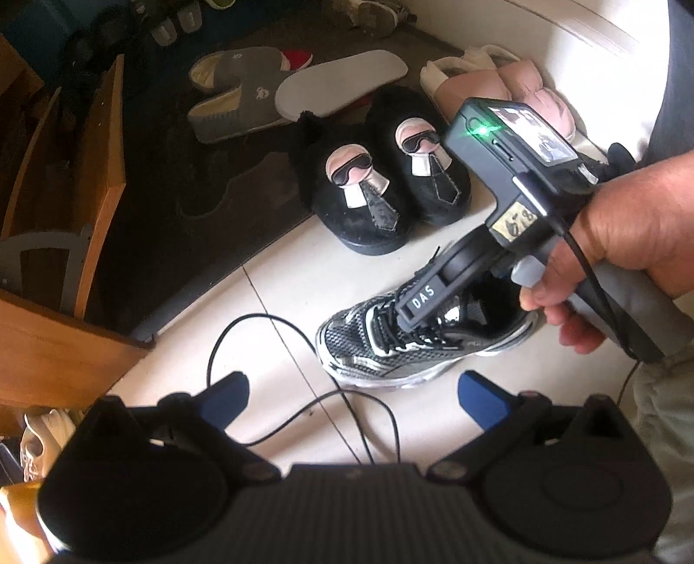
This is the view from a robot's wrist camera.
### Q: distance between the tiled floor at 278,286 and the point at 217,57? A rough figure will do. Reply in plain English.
The distance is about 54 cm.

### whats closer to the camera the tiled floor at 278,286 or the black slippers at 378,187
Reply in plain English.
Looks like the black slippers.

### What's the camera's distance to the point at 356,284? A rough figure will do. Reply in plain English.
I'd estimate 40 cm.

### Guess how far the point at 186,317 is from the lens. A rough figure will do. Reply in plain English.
That's 43 cm.

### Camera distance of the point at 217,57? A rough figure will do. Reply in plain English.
I'd say 50 cm.

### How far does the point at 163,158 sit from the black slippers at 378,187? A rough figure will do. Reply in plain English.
Around 50 cm, point to point.

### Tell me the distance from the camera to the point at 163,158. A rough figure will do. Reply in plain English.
About 55 cm from the camera.

